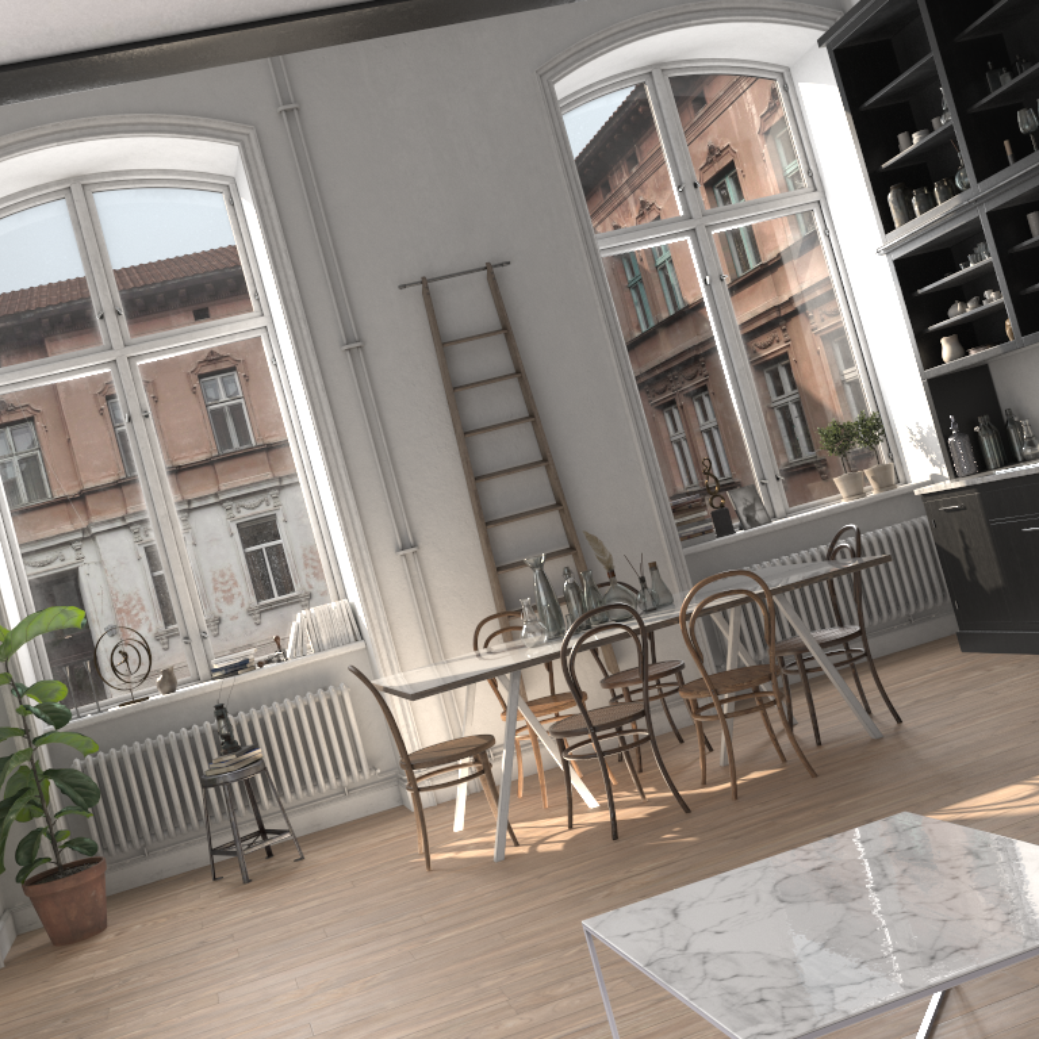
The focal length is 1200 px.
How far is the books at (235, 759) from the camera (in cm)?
609.0
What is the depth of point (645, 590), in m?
5.559
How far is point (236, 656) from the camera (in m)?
6.668
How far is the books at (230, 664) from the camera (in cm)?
666.4
